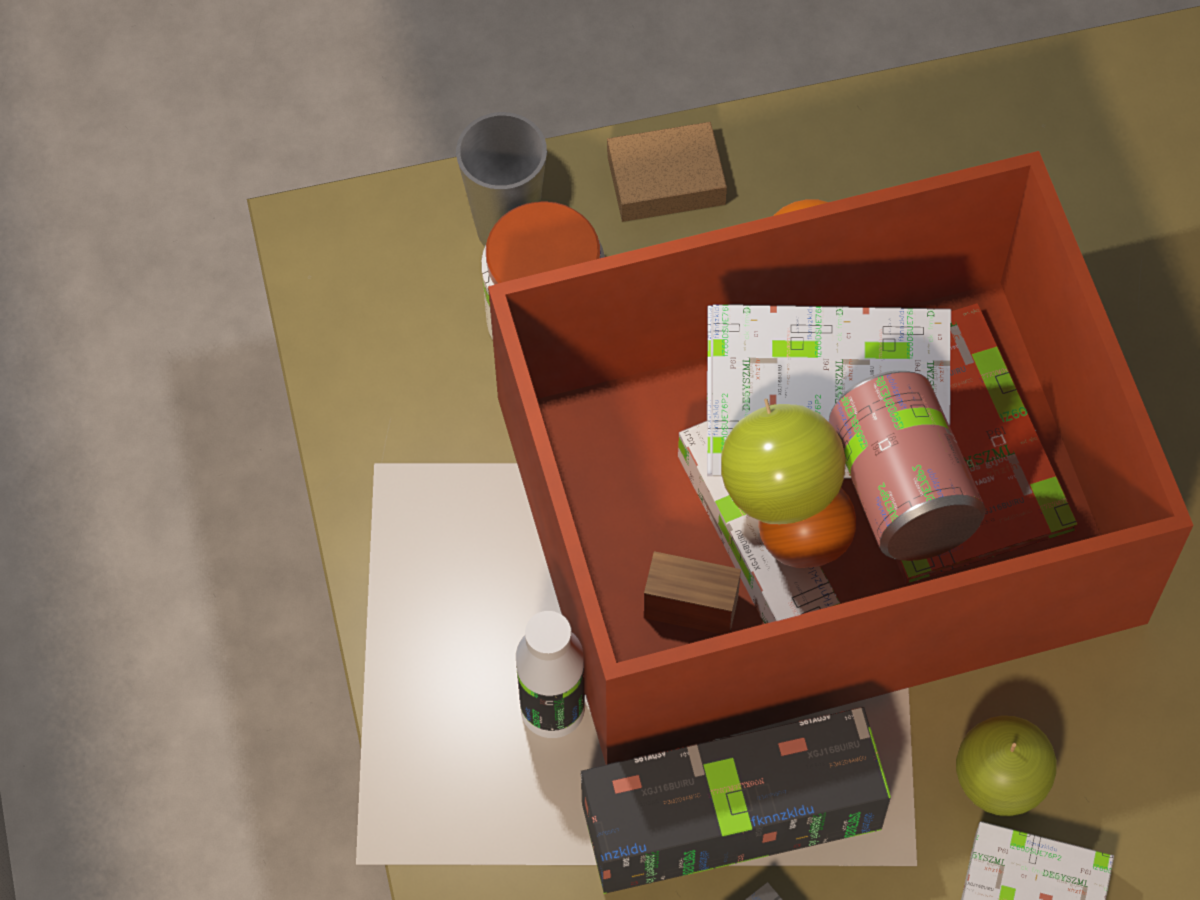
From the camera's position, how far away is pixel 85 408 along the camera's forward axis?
2.71 meters

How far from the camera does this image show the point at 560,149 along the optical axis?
2100 millimetres

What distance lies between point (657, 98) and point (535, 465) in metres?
1.10

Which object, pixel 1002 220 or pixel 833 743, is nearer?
pixel 833 743

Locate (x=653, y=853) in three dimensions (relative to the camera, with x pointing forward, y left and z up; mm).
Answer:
(1781, -35, -266)

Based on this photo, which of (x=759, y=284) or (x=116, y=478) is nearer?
(x=759, y=284)

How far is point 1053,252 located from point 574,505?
38.7 cm

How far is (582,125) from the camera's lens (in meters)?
2.85

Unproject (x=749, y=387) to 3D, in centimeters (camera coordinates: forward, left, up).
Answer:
(184.8, -10.2, 4.3)

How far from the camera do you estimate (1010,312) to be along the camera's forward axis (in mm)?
2030

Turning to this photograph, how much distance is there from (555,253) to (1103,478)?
42.1cm

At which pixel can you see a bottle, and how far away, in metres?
(550,676), 1.791 metres

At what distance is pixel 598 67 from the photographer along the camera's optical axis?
2880 millimetres

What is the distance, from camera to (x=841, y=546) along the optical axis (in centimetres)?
185.4

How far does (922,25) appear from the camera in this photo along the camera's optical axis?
2.90 metres

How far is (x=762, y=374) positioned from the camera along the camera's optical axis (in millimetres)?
1850

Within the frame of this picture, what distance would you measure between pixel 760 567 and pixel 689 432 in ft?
0.38

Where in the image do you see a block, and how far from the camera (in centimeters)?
[691, 593], 188.1 centimeters

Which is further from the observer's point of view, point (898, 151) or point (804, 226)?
point (898, 151)
